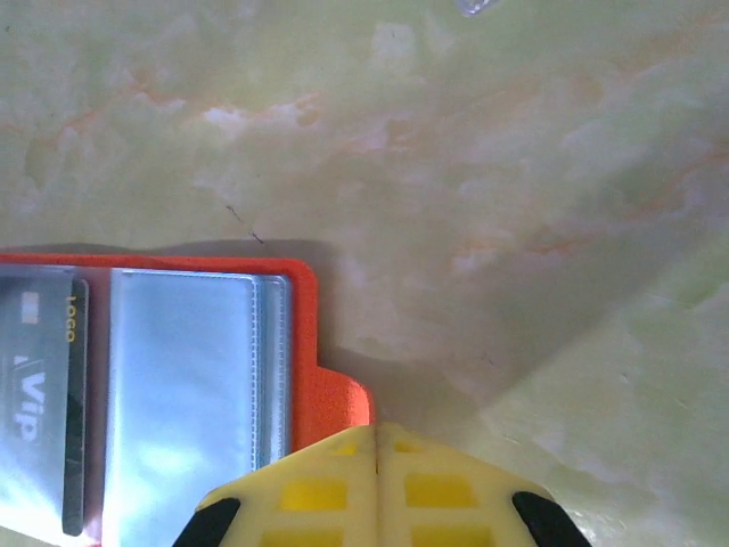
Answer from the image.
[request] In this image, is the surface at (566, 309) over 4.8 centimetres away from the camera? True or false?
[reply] True
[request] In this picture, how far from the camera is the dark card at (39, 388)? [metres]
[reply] 0.152 metres
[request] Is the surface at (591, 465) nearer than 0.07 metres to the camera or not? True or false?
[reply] False
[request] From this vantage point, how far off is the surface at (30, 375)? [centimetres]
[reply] 15.4 centimetres
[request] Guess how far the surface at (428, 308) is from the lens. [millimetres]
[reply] 124 millimetres
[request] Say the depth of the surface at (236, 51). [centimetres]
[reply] 14.3 centimetres
